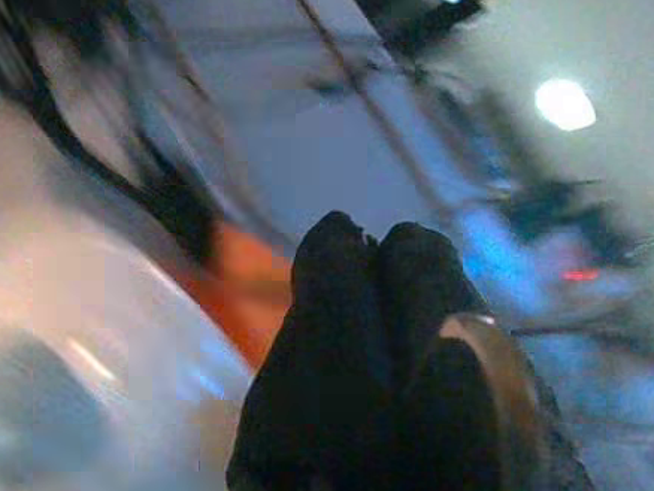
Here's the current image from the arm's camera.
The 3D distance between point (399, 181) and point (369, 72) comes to 101 mm.
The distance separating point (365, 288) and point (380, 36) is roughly 488 mm.
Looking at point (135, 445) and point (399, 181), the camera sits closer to point (135, 445).
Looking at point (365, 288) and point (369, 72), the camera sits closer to point (365, 288).
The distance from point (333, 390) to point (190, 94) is 511 mm.
